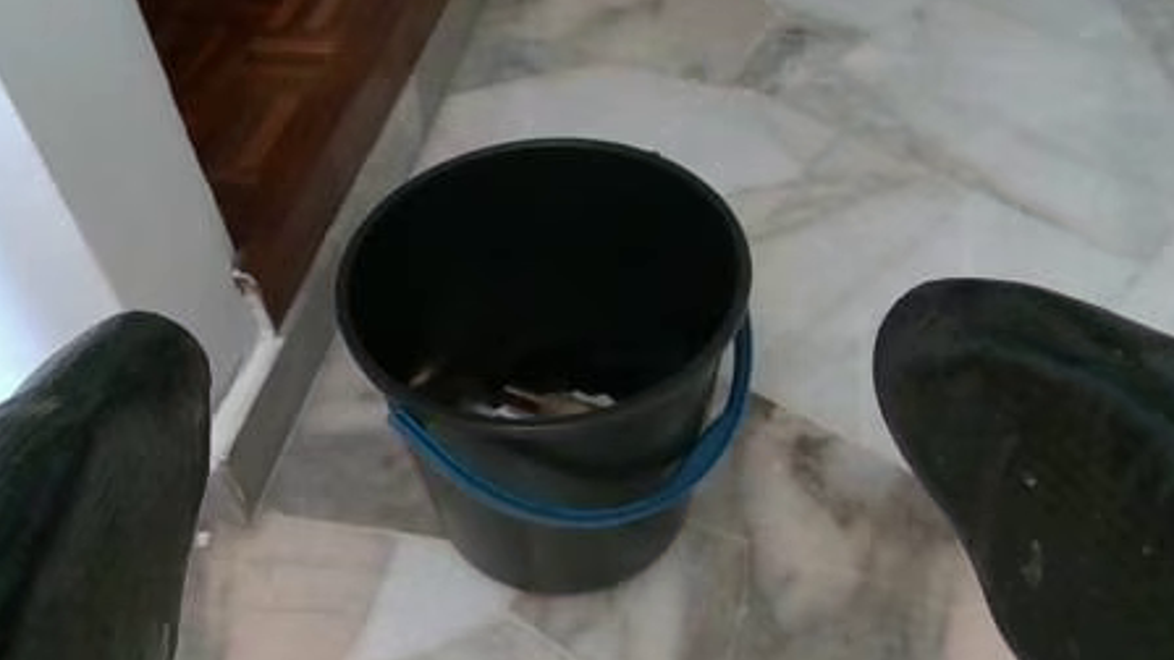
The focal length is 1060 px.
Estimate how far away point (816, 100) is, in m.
1.267
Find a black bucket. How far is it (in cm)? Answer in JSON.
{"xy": [559, 268], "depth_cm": 91.2}
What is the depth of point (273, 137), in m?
1.055
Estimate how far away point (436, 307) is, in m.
0.893
